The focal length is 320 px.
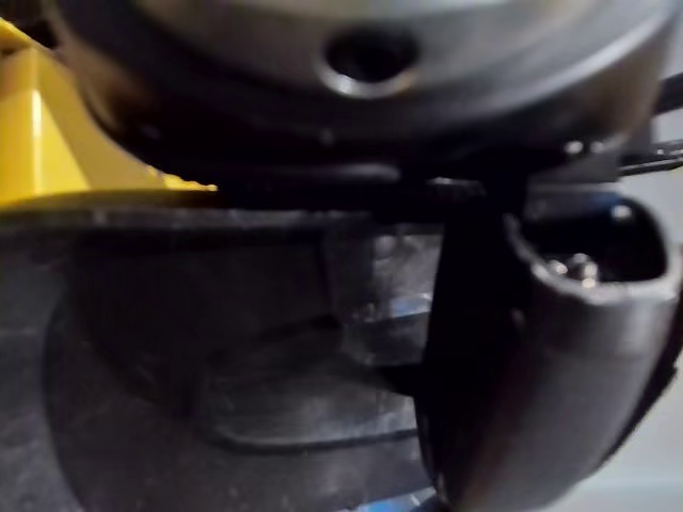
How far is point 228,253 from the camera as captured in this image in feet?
0.21

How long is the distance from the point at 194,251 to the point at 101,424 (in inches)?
1.93

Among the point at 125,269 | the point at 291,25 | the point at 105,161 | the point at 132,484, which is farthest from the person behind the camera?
the point at 105,161

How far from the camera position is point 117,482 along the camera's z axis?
0.08m

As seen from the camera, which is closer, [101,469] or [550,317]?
[550,317]

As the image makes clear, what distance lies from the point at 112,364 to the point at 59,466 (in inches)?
1.22

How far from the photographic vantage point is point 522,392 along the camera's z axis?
4.6 centimetres

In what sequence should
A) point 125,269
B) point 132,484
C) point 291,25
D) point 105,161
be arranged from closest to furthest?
point 291,25
point 125,269
point 132,484
point 105,161

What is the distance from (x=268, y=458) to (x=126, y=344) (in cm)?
5.0

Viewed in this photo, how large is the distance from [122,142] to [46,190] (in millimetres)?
92

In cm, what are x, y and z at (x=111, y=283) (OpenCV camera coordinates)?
(-4.7, 0.2, 6.2)

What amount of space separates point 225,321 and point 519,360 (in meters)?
0.06

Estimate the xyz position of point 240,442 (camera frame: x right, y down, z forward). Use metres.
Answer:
(-0.032, 0.046, 0.088)

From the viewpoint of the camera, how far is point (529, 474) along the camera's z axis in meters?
0.06

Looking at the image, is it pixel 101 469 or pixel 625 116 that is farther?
pixel 101 469

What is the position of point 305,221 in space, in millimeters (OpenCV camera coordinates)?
(-10, -10, 61)

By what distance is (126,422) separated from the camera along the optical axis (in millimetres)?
75

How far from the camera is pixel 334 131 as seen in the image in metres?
0.05

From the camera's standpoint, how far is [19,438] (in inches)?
2.58

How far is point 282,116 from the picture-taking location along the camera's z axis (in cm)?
4.4

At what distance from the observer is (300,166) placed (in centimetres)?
5.2

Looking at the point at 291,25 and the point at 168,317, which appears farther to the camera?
the point at 168,317

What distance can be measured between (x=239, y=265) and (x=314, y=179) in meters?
0.02
